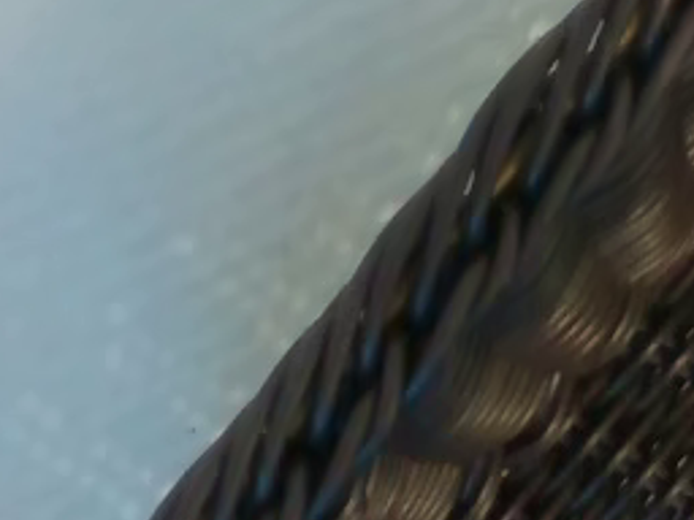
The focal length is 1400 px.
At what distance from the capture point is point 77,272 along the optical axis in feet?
0.853

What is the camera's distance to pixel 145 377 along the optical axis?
25.9cm

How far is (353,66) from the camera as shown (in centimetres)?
26.0

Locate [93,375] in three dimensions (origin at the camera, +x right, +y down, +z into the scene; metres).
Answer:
(-0.044, 0.021, 0.260)

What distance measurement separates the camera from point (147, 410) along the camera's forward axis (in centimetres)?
25.9

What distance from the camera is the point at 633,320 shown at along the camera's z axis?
0.247 m

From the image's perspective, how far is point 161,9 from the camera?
0.858 feet

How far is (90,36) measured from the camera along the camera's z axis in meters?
0.261

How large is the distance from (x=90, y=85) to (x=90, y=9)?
1.3 cm

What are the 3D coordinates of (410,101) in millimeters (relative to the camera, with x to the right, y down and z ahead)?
(12, -29, 260)

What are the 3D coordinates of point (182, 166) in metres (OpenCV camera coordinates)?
(-0.029, -0.017, 0.260)

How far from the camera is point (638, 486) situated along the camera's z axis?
0.248 metres

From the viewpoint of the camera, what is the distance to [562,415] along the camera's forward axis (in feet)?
0.820
